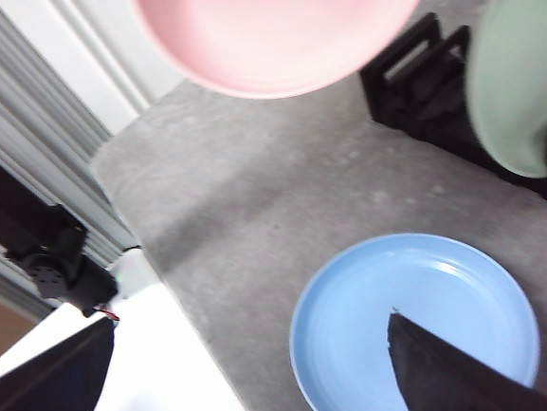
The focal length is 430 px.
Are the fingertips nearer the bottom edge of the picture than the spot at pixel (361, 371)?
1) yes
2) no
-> 2)
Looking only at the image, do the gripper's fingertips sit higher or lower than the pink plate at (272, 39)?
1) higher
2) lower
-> 2)
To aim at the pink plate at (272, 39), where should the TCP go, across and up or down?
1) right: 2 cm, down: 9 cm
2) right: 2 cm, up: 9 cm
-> 2)
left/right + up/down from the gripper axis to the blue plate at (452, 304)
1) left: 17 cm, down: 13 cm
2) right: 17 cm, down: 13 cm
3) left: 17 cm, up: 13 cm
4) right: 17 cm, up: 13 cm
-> 2)
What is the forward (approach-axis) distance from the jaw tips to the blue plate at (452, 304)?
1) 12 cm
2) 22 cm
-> 2)
